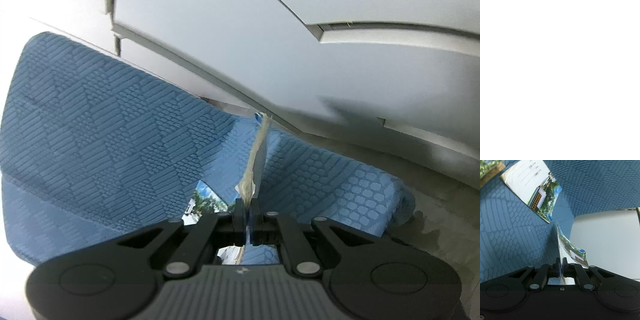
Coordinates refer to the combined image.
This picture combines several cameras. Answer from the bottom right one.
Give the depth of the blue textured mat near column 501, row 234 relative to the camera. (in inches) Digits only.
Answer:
6.0
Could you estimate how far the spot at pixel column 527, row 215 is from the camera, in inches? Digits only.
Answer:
8.2
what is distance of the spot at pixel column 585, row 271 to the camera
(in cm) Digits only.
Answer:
8.1
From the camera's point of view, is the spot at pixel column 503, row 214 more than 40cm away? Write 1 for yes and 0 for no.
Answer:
0
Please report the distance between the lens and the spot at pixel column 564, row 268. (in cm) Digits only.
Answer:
10.4
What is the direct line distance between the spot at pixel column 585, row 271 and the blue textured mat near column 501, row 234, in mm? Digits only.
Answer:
163
